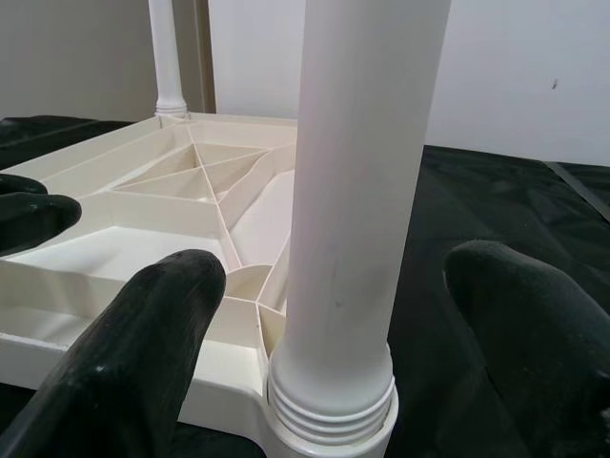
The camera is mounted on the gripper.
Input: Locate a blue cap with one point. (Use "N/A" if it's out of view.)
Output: N/A
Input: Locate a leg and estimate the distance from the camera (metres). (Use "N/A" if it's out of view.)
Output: 353,191, 0.108 meters
